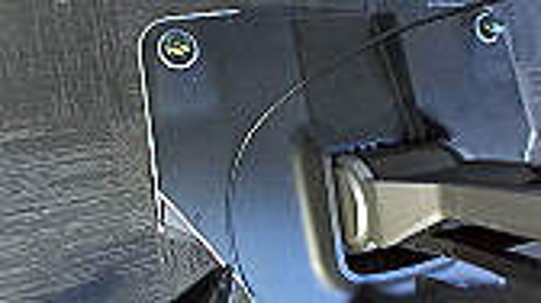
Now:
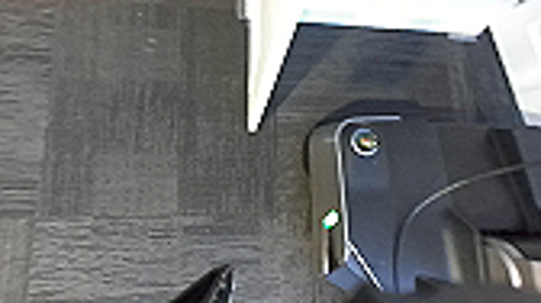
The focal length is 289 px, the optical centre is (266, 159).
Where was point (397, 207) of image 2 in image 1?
[230, 135]
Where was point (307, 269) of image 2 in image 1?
hidden
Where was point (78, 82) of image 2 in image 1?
out of view
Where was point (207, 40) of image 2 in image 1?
out of view
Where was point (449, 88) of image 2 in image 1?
out of view
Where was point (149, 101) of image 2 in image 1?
out of view
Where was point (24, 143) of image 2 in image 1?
out of view
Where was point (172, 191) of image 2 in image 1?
out of view
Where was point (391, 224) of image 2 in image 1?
[221, 158]
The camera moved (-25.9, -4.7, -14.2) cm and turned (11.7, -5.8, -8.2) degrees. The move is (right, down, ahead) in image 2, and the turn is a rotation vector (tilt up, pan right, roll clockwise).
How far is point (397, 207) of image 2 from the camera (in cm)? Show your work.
Same point in image 1: (230, 135)
Lens distortion: small
Without the rotation = (230, 135) rotated by (-11.7, 5.8, 8.2) degrees = (259, 191)
Disparity in x = 259 - 397 = -138 px
Pixels from centre = 259 - 266 = -7 px
Depth = (focal length * move right - pixels from centre * move ahead) / disparity = (289 * (-25.9) - (-7) * (-14.2)) / (-138) = (-7485.1 - 99.4) / (-138) = -7584.5 / (-138) = 55.0 cm
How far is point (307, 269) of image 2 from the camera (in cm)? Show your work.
Same point in image 1: hidden, so can't triangulate
Estimated depth ~ 78.9 cm
